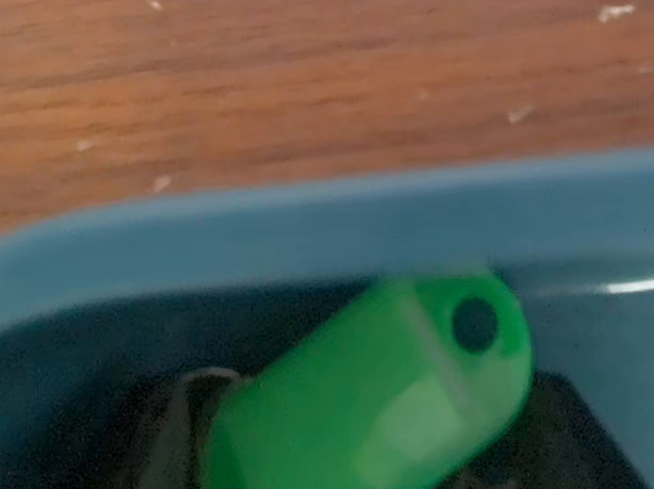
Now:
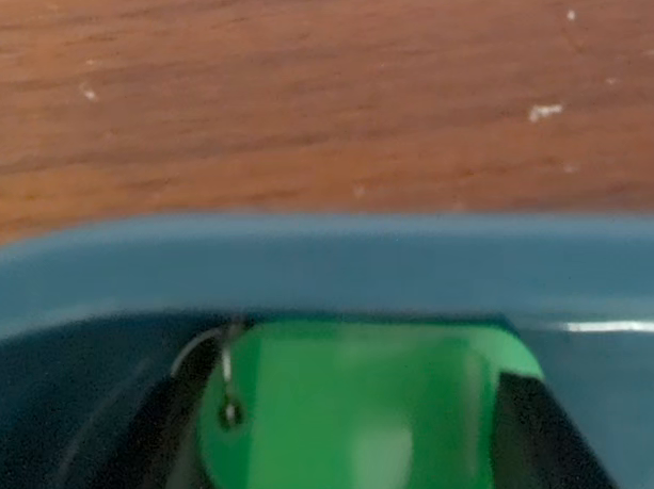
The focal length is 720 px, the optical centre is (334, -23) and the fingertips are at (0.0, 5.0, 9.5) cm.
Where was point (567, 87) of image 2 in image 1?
out of view
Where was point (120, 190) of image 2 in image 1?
[185, 96]
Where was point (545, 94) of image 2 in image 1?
out of view
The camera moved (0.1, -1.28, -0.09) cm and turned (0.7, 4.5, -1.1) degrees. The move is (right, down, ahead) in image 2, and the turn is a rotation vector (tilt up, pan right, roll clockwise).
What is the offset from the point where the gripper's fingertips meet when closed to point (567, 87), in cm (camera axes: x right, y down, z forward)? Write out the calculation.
In image 1: out of view, so can't triangulate
Depth ≈ 11.3 cm
Right of the camera = (x − centre x) × depth / focal length = (567 − 334) × 11.3 / 720 = 3.7 cm
Down from the camera = (y − centre y) × depth / focal length = (87 − (-23)) × 11.3 / 720 = 1.7 cm
From the fingertips = (right, down, depth) − fingertips = (3.7, 1.7, 11.3) − (0.0, 5.0, 9.5) = (3.7, -3.3, 1.8) cm
Between the fingers? no
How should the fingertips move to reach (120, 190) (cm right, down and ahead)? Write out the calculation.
In image 1: (185, 96)
Lens distortion: small, but non-square pixels can throw off triangulation
Depth ≈ 11.3 cm
Right of the camera ≈ -3.4 cm
Down from the camera ≈ 3.1 cm
From the fingertips = (right, down, depth) − fingertips = (-3.4, 3.1, 11.3) − (0.0, 5.0, 9.5) = (-3.4, -1.9, 1.8) cm
Between the fingers? no
